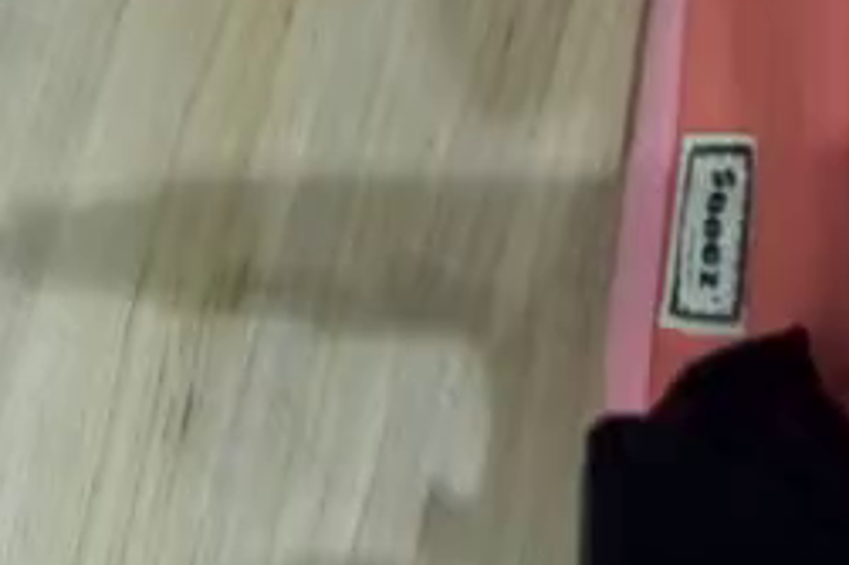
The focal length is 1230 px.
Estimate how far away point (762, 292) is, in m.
0.187
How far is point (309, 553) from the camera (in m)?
0.256
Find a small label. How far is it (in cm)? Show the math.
Location: (708, 258)
Edge pixels: (702, 333), (713, 137)
Size in pixels = √((713 - 702)² + (333 - 137)²) = 196 px
Physical size ≈ 3.1 cm
Distance = focal length · physical size / size in pixels = 1230 · 3.1 / 196 = 19.5 cm
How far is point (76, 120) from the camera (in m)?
0.258
